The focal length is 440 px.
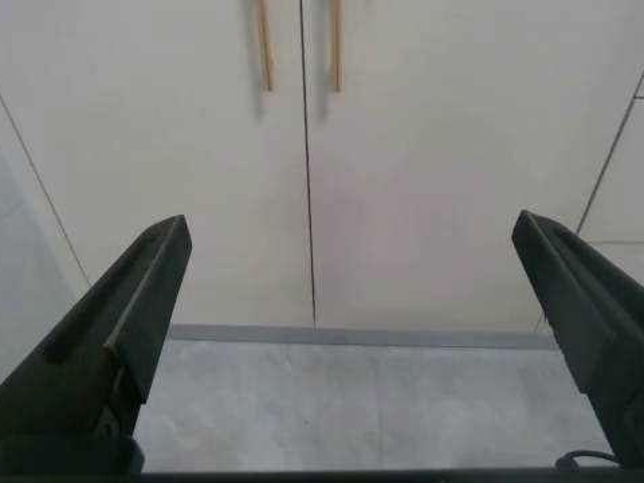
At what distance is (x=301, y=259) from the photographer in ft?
2.35

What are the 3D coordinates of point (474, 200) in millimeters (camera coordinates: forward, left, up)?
(634, -220, 59)

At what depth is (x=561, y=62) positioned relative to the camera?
0.51 metres

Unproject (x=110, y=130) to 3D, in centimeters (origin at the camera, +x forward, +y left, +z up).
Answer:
(59.3, 28.6, 15.0)

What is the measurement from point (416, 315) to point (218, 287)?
0.36 m

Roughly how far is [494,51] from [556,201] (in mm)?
245

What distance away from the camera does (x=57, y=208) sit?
67.3 cm

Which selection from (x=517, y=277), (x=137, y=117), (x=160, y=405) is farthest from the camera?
(x=160, y=405)

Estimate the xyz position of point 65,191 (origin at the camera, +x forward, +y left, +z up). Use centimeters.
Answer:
(65.4, 38.5, 7.5)

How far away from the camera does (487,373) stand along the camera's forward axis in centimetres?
85.4

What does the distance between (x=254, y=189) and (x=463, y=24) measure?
0.34 metres

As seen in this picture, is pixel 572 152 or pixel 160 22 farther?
pixel 572 152

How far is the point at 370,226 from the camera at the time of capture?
67.0 centimetres

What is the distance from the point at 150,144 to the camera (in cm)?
60.2

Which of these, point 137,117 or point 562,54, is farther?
point 137,117

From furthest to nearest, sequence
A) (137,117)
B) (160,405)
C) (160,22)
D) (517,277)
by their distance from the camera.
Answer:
(160,405) > (517,277) > (137,117) > (160,22)

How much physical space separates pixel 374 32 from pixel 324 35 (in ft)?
0.19

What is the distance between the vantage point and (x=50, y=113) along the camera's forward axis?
58.1 cm

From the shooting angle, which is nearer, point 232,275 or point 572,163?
point 572,163

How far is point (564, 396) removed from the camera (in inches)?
32.05

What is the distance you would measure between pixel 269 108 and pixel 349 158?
127mm

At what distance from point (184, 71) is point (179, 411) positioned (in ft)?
1.95

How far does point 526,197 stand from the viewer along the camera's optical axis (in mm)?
628
